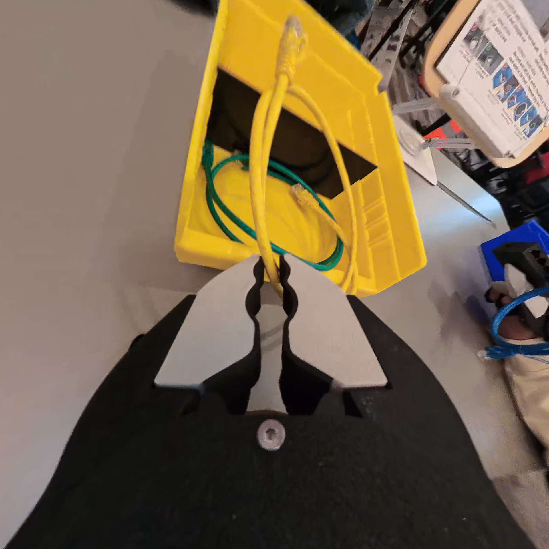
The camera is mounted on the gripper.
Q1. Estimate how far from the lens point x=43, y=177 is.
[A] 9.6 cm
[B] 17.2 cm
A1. B

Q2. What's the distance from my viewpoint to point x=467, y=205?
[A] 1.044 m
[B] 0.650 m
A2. B

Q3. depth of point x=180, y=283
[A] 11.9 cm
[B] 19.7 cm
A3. B

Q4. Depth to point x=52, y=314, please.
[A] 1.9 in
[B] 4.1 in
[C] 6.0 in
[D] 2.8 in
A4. C

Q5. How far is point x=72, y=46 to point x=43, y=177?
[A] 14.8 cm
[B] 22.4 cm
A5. A

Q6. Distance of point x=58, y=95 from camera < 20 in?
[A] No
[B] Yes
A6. B

